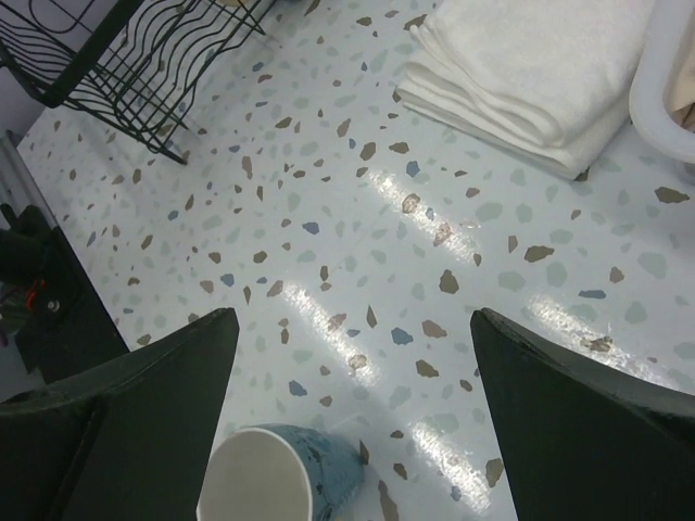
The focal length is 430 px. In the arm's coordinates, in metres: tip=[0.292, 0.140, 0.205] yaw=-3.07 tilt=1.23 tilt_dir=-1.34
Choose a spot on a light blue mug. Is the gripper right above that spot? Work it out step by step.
Light blue mug: at (272, 472)
Spot straight below the gripper: (460, 366)
Offset right in the image ≈ -0.137 m
Offset up in the image ≈ -0.075 m
Image right, in the arm's axes = (cos(yaw), sin(yaw)) = (cos(-3.07), sin(-3.07)) = (-0.997, -0.072)
Image up, in the arm's axes = (-sin(yaw), cos(yaw)) = (0.072, -0.997)
Move = offset right × image right + offset up × image up = -0.137 × (-0.997, -0.072) + (-0.075) × (0.072, -0.997) = (0.131, 0.085) m
Target = tip + move = (0.292, 0.140) + (0.131, 0.085) = (0.423, 0.225) m
Length of the move = √(0.131² + 0.085²) = 0.156 m
Lined up (within 0.02 m)? 0.156 ≥ 0.02, so no
